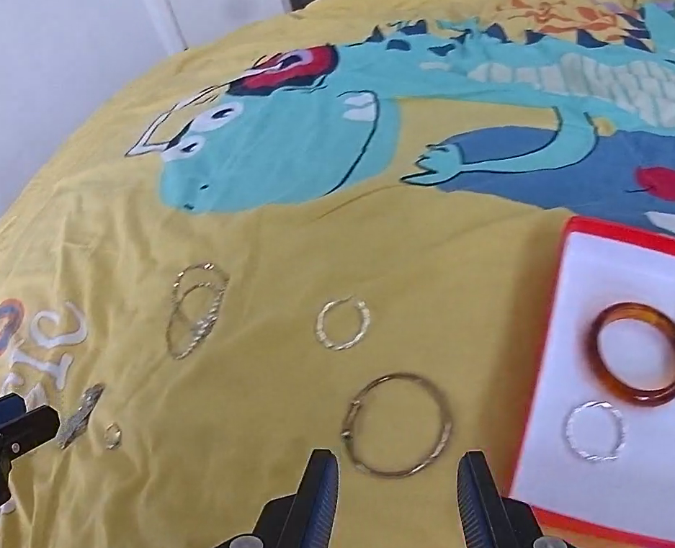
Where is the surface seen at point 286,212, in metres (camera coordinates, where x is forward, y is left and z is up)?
(0.405, 0.047, 0.057)

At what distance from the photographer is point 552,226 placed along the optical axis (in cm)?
31.6

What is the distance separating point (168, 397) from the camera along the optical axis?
32.0 cm

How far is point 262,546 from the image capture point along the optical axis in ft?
0.233

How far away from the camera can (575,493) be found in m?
0.197

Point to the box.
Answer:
(558, 320)

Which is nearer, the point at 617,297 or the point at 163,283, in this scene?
the point at 617,297

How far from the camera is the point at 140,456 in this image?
0.291 meters

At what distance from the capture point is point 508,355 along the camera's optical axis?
26.3cm

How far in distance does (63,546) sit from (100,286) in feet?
0.891

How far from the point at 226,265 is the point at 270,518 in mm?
325

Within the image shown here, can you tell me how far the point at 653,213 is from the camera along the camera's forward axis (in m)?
0.296

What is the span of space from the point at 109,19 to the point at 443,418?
2.322 metres

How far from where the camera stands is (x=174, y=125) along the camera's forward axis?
0.675 m

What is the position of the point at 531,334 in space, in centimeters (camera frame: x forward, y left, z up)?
(26.7, -12.5, -3.7)

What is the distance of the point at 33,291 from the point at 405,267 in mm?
468

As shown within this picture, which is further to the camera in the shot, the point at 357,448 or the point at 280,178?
the point at 280,178

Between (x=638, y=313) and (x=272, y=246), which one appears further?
(x=272, y=246)
